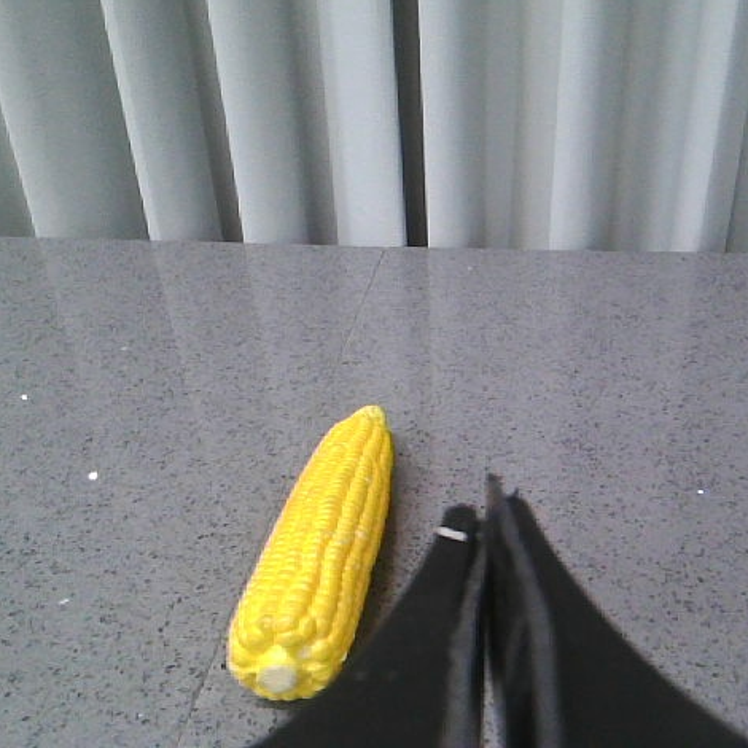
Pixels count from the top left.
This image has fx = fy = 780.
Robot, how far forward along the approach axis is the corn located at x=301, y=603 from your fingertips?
14.8 cm
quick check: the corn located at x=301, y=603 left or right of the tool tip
Left
